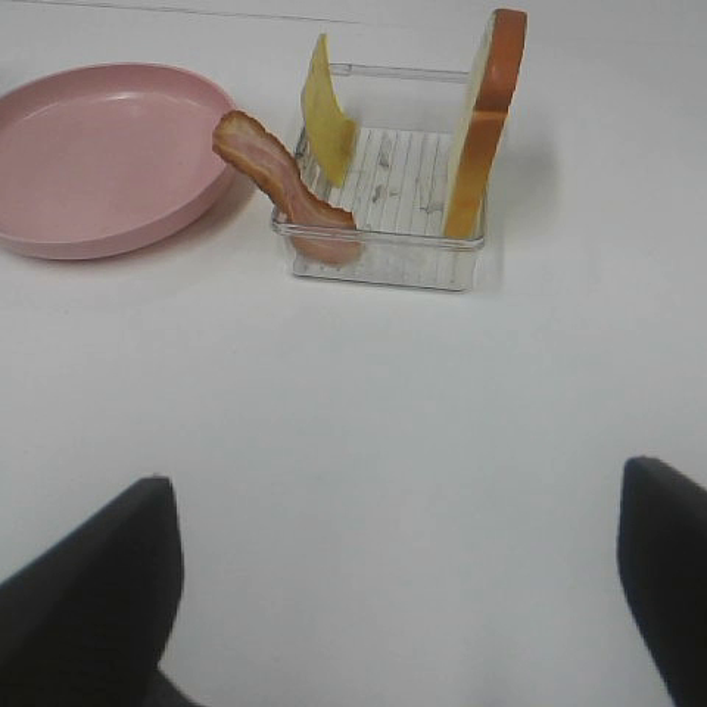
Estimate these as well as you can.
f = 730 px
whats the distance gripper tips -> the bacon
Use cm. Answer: 37 centimetres
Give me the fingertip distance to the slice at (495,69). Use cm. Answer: 36 centimetres
